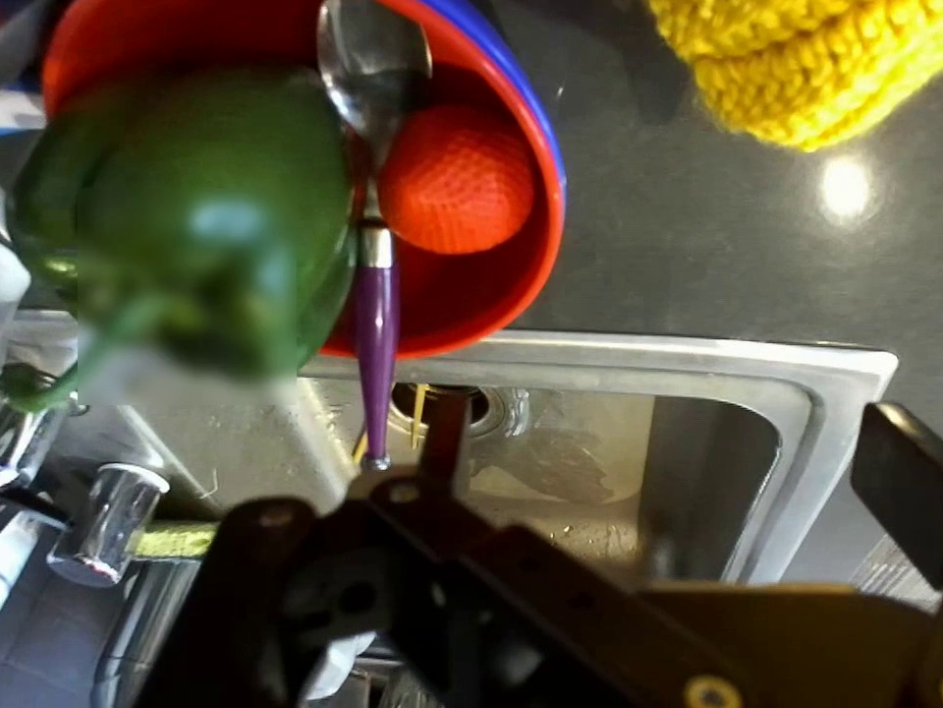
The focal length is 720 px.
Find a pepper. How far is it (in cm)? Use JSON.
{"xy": [182, 195], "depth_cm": 16.2}
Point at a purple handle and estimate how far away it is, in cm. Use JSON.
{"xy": [378, 276], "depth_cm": 23.0}
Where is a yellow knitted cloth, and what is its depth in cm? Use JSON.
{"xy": [805, 65], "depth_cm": 16.5}
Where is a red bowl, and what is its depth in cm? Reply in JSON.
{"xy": [121, 37], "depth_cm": 17.6}
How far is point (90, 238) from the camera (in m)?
0.17
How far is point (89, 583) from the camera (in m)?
0.45
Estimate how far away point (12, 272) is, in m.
0.32
